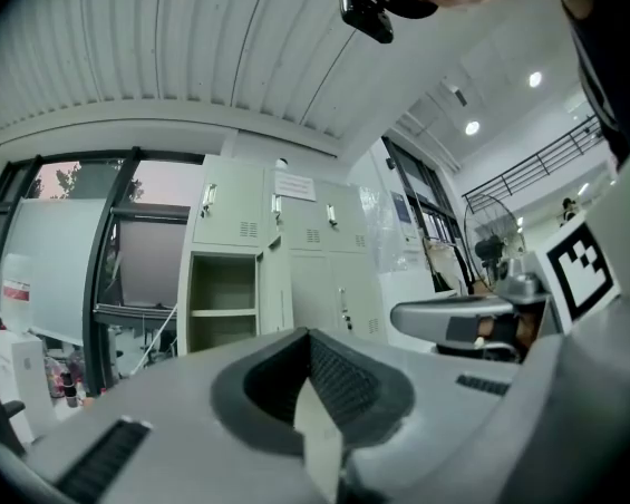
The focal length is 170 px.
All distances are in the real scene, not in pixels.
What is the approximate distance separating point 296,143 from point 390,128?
339.4cm

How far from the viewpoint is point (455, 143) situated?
12.778ft

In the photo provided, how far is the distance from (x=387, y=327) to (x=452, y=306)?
849 mm

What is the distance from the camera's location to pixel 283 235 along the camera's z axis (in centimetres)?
43.7

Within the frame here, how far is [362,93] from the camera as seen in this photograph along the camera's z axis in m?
1.186

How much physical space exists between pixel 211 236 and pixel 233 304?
0.454 m

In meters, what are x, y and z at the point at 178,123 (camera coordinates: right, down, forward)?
(-1.204, -1.137, 1.000)

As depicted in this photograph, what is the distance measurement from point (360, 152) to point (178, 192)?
1.885 meters

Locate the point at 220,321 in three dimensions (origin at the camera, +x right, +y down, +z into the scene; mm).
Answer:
(-487, 365, 768)

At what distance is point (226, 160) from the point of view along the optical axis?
67.9 centimetres

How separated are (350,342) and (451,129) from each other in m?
6.377

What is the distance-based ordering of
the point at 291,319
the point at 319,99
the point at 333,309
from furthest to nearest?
the point at 319,99 > the point at 333,309 > the point at 291,319

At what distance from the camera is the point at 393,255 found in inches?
50.00

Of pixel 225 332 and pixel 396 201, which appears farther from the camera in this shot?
pixel 396 201

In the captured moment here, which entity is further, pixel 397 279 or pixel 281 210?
pixel 397 279

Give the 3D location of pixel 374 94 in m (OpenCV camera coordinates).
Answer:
(0.564, -1.468, 1.164)

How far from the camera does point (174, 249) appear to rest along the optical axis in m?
1.095

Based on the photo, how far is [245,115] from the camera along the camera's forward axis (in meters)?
1.249

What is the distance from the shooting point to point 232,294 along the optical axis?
0.861 m

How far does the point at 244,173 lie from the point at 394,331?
1084 millimetres

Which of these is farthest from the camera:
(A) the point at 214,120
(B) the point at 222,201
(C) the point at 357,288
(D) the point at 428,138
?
(D) the point at 428,138

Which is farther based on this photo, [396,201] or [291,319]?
[396,201]

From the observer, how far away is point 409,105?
1068mm
